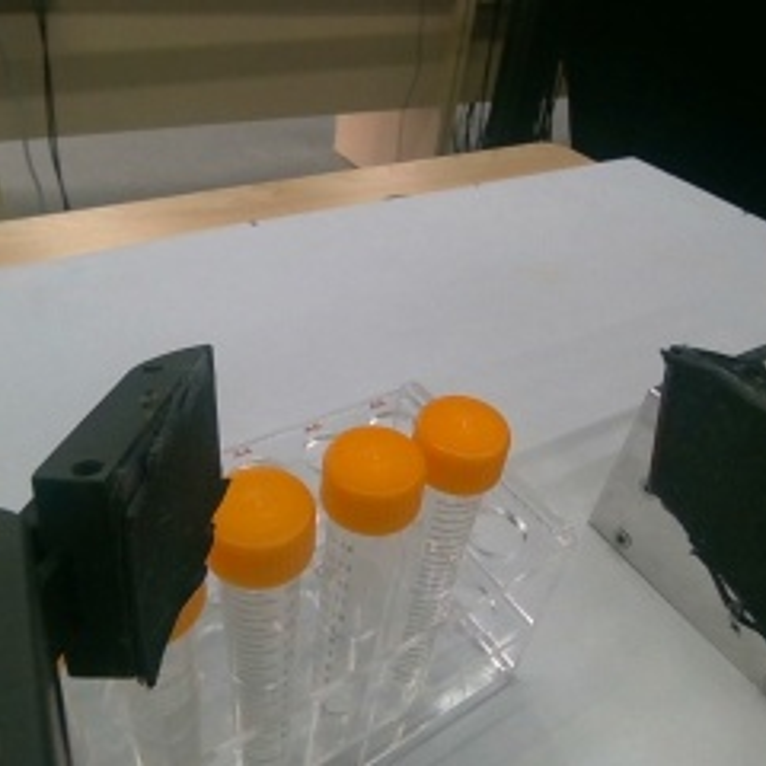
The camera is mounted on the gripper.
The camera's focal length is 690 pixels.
<question>width of the orange cap at column 375, row 461?</question>
<answer>1.9 centimetres</answer>
<question>How far back from the lens is the orange cap at column 375, row 461?</question>
<answer>13.6 centimetres</answer>
